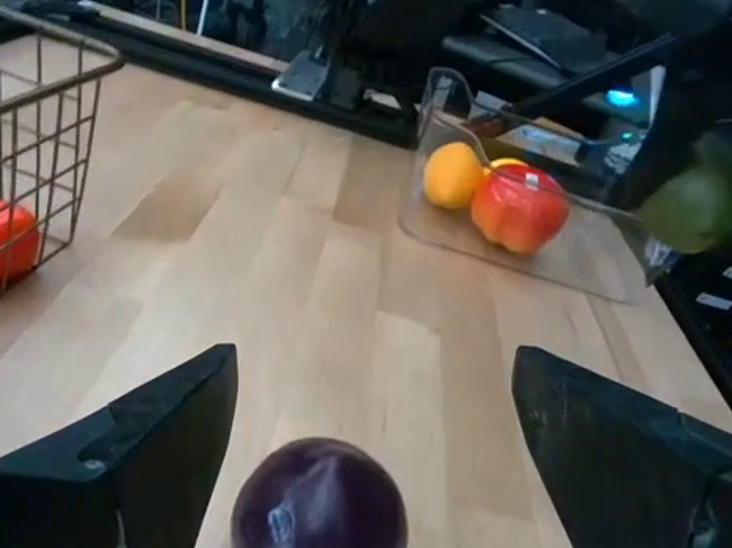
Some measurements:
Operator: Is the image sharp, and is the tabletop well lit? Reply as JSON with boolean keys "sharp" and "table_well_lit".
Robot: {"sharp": false, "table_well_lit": true}
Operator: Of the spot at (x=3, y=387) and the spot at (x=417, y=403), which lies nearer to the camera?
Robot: the spot at (x=3, y=387)
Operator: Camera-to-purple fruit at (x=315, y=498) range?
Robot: about 18.8 centimeters
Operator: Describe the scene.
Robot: A gripper's two dark jaws reach over a light wooden table, with a round, shiny dark purple object between them. A wire basket holding something red is on the left, and a clear bin with yellow and red fruit is at the back right. A blurry green object is near the bin, and dark equipment fills the background.
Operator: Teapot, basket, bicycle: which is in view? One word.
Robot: Basket
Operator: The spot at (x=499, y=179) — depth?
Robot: about 46.9 centimeters
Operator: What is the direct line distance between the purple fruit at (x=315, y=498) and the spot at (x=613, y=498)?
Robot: about 13.5 centimeters
